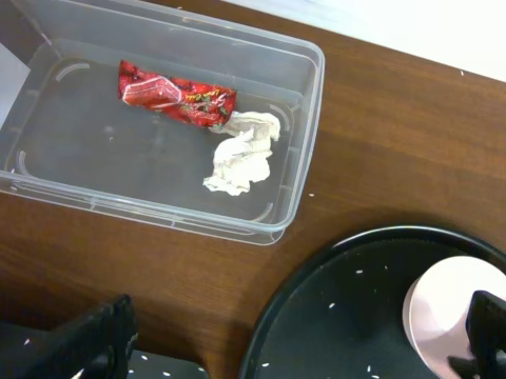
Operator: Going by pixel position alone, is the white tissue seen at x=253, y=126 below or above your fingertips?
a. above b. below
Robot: a. above
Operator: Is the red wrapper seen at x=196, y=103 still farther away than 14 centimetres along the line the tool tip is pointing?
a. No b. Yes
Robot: b. Yes
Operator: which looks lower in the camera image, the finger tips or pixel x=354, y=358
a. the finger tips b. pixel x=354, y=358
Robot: b. pixel x=354, y=358
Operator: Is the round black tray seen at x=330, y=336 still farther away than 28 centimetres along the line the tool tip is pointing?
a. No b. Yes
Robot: a. No
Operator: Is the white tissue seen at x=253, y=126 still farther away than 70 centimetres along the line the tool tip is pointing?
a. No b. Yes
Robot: a. No
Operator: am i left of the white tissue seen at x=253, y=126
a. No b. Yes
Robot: a. No
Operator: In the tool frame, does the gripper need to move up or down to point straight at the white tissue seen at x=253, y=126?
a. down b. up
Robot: a. down
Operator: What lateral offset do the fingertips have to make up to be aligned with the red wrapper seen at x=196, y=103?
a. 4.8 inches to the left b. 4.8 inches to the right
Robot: a. 4.8 inches to the left
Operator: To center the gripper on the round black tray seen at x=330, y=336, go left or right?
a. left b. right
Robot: b. right
